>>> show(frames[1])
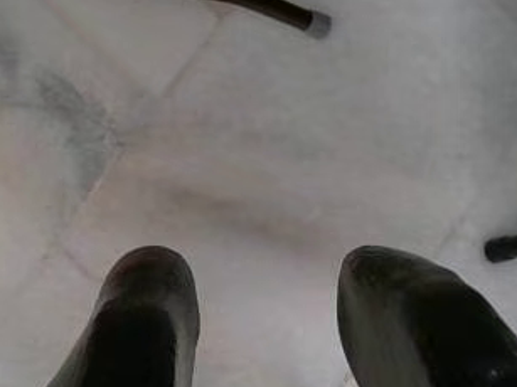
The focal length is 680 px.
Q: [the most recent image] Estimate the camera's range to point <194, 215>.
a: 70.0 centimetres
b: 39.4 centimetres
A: a
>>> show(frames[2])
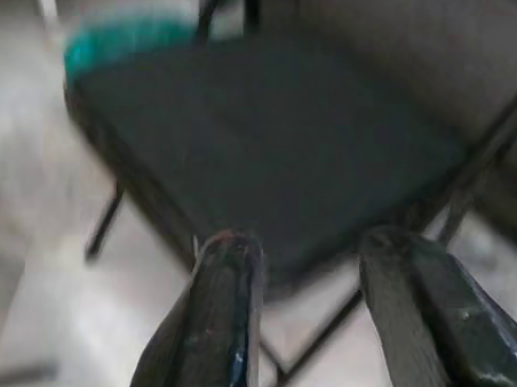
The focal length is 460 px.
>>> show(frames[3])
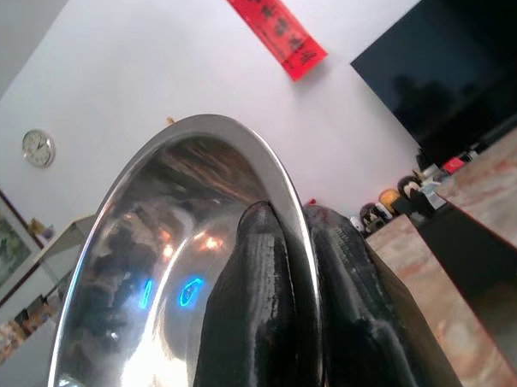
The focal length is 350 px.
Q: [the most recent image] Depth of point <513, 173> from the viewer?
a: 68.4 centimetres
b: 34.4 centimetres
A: a
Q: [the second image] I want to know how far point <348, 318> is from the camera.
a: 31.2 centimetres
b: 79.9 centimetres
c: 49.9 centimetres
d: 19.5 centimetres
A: c
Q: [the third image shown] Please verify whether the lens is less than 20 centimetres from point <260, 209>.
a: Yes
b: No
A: a
